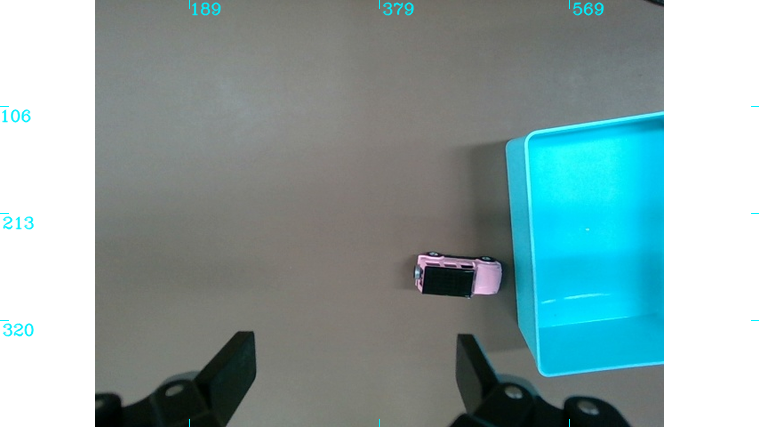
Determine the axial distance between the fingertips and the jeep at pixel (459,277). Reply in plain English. 31.7 cm forward.
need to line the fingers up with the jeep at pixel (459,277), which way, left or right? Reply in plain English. Right, as far as I can tell.
